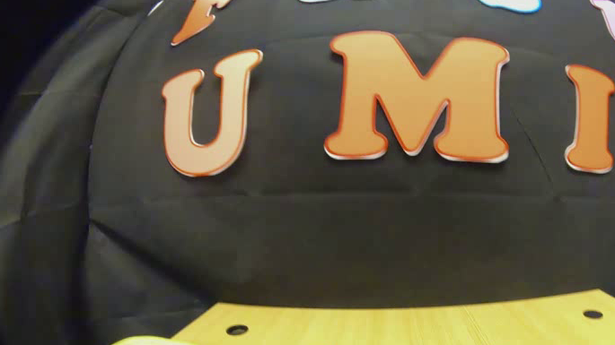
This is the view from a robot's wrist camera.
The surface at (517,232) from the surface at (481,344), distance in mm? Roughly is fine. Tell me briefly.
About 291 mm.

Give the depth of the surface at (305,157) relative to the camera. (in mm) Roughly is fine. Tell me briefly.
The depth is 615 mm.

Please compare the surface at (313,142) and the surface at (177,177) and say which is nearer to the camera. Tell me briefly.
The surface at (313,142), I think.

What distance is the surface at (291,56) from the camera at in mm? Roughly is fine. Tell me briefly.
Around 619 mm.

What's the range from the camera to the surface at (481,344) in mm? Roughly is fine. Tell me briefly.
The surface at (481,344) sits about 363 mm away.

